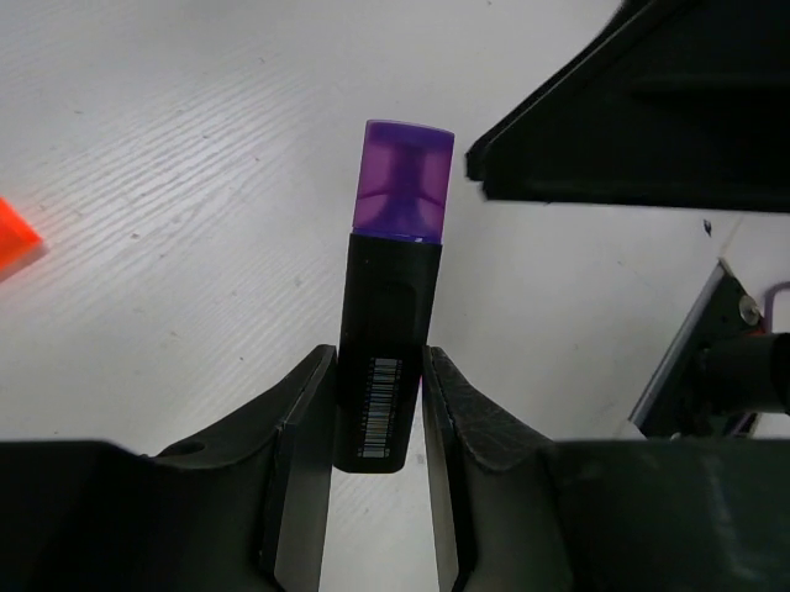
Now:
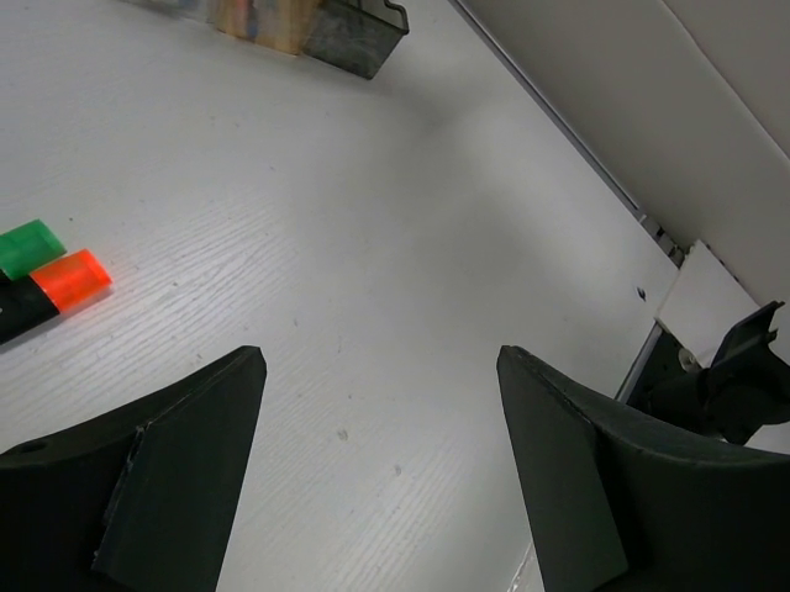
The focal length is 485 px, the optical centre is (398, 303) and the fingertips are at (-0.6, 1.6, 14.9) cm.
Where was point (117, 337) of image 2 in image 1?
[60, 314]
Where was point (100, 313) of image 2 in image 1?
[33, 282]
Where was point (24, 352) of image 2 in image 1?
out of view
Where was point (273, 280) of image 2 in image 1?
[267, 225]
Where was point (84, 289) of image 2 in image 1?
[5, 252]
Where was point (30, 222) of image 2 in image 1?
out of view
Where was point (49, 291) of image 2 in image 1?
out of view
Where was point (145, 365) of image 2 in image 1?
[101, 349]
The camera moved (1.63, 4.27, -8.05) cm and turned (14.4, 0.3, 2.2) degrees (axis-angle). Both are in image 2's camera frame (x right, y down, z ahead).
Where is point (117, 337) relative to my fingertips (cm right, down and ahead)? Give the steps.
Match in image 1: (60, 314)
Lens distortion: small
With the camera's turn undone = (60, 314) rotated by (-14.4, -0.3, -2.2) degrees = (45, 454)
Disparity in y = 454 - 337 = 117 px
Pixels from centre = 454 - 303 = 151 px
Depth = (focal length * move down - pixels from centre * move ahead) / disparity = (485 * 4.27 - 151 * (-8.05)) / 117 = (2070.95 - (-1215.55)) / 117 = 3286.5 / 117 = 28.1 cm
Right of the camera: about -16.5 cm
Down from the camera: about 2.0 cm
From the fingertips = (right, down, depth) - fingertips = (-16.5, 2.0, 28.1) - (-0.6, 1.6, 14.9) = (-15.9, 0.4, 13.2) cm
Between the fingers? no
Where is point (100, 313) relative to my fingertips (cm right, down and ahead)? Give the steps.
Match in image 1: (33, 282)
Lens distortion: small
With the camera's turn undone = (33, 282) rotated by (-14.4, -0.3, -2.2) degrees = (22, 420)
Disparity in y = 420 - 313 = 107 px
Pixels from centre = 420 - 303 = 117 px
Depth = (focal length * move down - pixels from centre * move ahead) / disparity = (485 * 4.27 - 117 * (-8.05)) / 107 = (2070.95 - (-941.85)) / 107 = 3012.8 / 107 = 28.2 cm
Right of the camera: about -17.6 cm
Down from the camera: about 0.6 cm
From the fingertips = (right, down, depth) - fingertips = (-17.6, 0.6, 28.2) - (-0.6, 1.6, 14.9) = (-17.0, -1.0, 13.3) cm
Between the fingers? no
